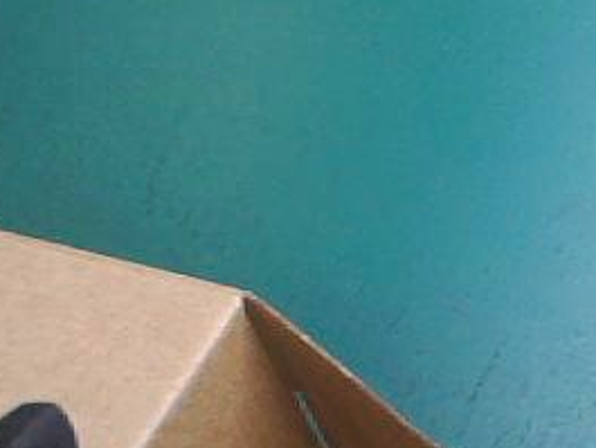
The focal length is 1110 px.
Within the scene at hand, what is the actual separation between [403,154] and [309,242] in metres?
0.06

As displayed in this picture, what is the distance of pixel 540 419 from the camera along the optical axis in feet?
1.48

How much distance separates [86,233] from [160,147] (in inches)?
2.18

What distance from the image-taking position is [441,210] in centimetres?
50.6

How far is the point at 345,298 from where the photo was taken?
0.50 metres

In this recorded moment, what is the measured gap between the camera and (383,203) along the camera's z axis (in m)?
0.52

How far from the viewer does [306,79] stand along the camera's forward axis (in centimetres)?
55.7

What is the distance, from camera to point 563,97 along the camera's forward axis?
0.51 metres

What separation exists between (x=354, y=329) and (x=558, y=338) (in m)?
0.09

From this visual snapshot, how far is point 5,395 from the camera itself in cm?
30.0

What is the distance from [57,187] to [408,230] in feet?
0.60

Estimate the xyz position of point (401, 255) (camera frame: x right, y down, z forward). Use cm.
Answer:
(4.7, 1.4, 50.1)

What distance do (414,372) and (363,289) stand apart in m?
0.05

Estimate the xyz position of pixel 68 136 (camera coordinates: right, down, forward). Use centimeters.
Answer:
(-11.7, -4.5, 58.2)

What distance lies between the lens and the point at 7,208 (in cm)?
57.2

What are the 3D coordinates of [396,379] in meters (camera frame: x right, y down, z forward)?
(0.043, 0.067, 0.477)

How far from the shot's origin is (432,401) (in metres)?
0.47

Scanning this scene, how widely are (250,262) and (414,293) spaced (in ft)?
0.26
